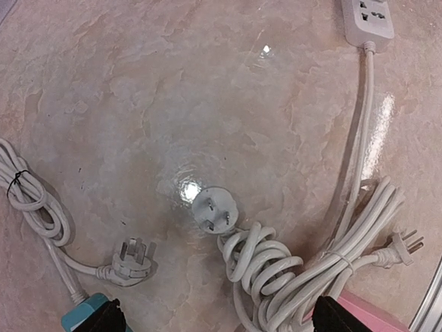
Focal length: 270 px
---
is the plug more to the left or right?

right

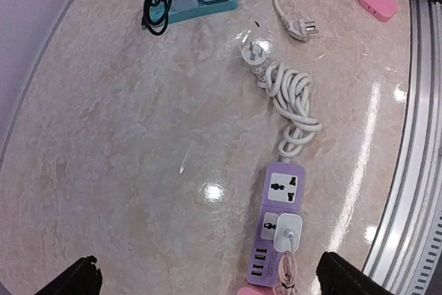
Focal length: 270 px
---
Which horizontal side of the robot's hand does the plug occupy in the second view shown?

right

